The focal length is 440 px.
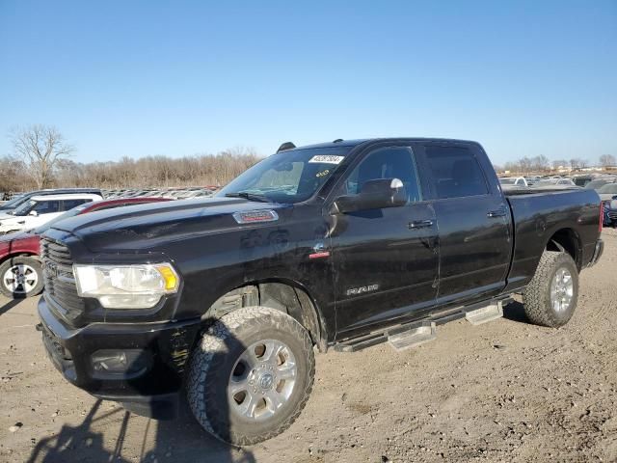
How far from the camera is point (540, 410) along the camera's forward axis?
3213mm

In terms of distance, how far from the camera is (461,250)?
3.84 metres

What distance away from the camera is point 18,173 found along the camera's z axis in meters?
68.4

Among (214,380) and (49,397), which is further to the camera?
(49,397)

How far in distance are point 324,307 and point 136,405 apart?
1.33 m

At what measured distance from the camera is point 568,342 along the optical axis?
456 centimetres

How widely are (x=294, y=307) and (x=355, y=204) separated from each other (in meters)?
0.90

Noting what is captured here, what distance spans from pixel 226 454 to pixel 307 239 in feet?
4.80

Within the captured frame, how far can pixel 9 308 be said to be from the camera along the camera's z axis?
641 centimetres

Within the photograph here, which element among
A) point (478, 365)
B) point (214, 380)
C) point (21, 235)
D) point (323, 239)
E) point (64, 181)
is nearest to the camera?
point (214, 380)

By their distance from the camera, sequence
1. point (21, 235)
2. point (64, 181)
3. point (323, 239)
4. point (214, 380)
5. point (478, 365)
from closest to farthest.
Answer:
1. point (214, 380)
2. point (323, 239)
3. point (478, 365)
4. point (21, 235)
5. point (64, 181)

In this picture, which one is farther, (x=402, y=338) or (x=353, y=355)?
(x=353, y=355)

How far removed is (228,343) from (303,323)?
0.81 meters

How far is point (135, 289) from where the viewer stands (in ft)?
8.16

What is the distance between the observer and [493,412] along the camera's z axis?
321 centimetres

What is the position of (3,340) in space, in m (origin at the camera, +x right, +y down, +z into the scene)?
(-3.42, 1.23, 4.91)

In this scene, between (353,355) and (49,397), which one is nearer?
(49,397)

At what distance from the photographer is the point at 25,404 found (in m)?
3.44

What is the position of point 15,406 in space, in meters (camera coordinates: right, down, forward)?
(-2.28, 1.36, 3.41)

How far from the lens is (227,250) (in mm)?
2672

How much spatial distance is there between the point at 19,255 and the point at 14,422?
462 centimetres

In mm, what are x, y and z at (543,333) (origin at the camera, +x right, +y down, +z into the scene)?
(2622, 1136, 4891)

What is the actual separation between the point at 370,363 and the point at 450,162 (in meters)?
2.09
